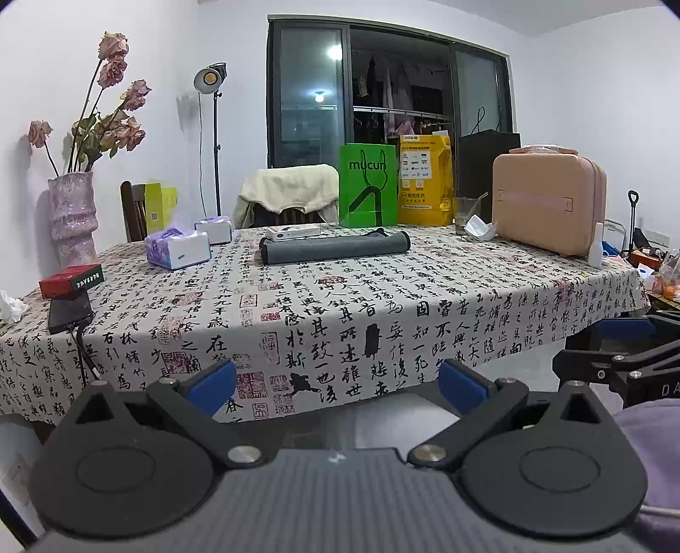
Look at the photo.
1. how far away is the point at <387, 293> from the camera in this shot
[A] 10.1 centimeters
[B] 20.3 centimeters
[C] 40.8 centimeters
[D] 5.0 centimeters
[C]
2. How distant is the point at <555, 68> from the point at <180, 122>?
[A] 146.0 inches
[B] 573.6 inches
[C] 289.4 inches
[A]
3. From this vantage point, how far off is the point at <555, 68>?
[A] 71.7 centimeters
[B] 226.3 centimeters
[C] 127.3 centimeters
[B]
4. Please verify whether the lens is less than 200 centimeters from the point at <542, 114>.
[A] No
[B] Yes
[A]
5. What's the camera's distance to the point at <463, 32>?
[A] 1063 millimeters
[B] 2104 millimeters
[B]
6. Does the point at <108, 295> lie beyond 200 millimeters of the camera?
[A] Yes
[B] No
[A]
